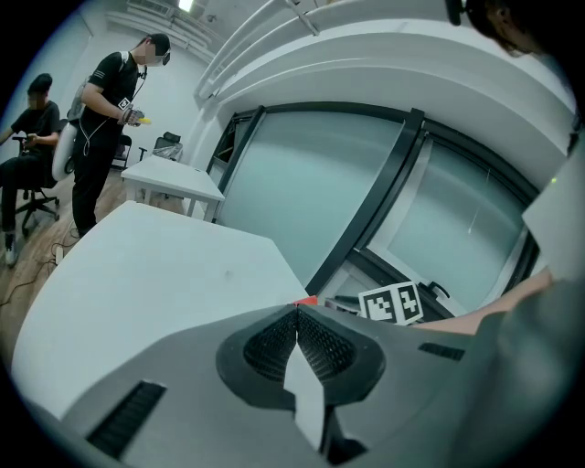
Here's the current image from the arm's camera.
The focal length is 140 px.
[request] Work out how far the spot at pixel (175,209) is from the camera's viewpoint. Report lengths in cm. Number only.
[reply] 173.4
[request] dist the spot at pixel (241,189) to the spot at pixel (258,233)? Report lengths in cm. Number only.
[reply] 59.1
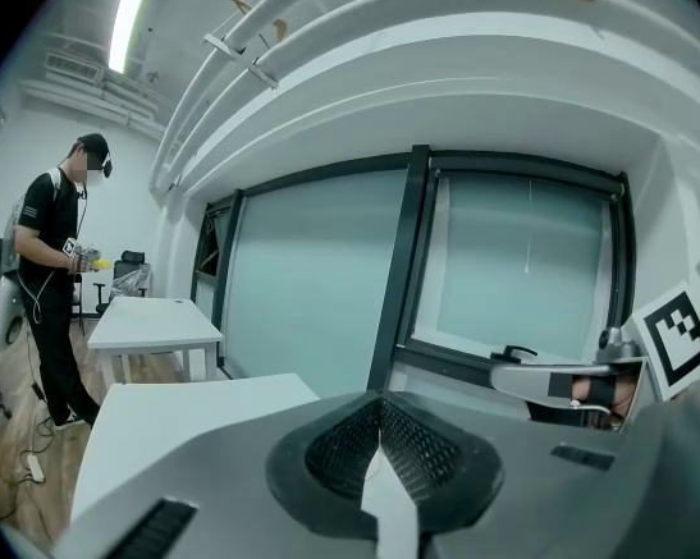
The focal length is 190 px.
[request] Work out how far the spot at pixel (506,276) is from the camera's viewpoint. Report lengths in cm. Number only.
[reply] 58.8
[request] dist the spot at pixel (451,374) to the spot at pixel (291,399)? Report lengths in cm. Number only.
[reply] 56.9
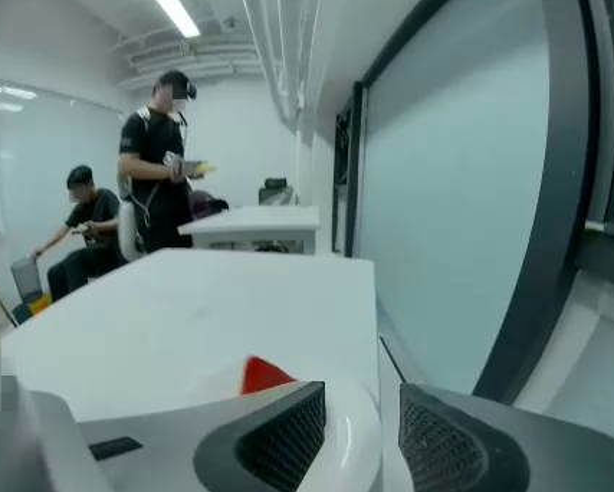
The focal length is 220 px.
[request] Work out how far the spot at pixel (262,279) is from the camera's viewpoint. Report lengths in cm. Number only.
[reply] 44.5
[request] dist the spot at pixel (308,125) to the spot at pixel (283,140)? Report lengths in cm. Number only.
[reply] 48.2
